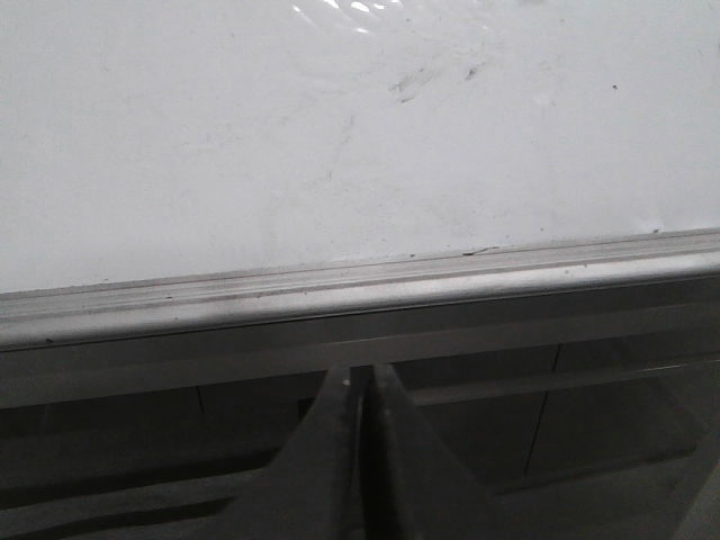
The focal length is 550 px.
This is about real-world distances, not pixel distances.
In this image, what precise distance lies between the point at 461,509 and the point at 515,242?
6.57 inches

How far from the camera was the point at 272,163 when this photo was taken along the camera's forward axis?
21.1 cm

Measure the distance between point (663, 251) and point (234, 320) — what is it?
0.17 m

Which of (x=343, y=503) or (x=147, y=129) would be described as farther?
(x=147, y=129)

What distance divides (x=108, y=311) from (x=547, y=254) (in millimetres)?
166

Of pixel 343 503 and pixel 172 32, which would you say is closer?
pixel 343 503

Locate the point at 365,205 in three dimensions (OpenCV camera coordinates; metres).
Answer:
(0.002, -0.016, 0.215)

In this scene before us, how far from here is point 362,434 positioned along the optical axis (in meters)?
0.10

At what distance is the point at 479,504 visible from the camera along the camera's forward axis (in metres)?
0.07

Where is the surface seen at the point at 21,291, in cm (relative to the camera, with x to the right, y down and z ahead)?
(-12.0, 1.6, 19.8)

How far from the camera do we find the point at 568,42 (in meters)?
0.23

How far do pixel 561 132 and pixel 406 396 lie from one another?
0.543 ft

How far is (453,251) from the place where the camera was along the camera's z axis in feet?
0.72

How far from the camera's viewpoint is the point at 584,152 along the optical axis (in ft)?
0.75

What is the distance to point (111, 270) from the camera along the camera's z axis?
203mm

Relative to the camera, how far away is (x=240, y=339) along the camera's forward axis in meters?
0.20

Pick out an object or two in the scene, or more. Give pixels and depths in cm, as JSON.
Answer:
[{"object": "whiteboard", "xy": [339, 135], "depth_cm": 21.4}]

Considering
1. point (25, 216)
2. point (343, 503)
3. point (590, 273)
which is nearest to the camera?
point (343, 503)
